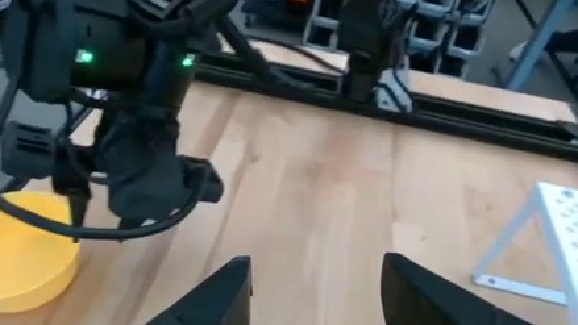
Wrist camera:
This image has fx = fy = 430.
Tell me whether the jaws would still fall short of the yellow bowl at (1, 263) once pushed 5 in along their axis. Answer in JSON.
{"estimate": true}

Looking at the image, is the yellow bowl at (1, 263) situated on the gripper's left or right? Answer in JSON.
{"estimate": "left"}

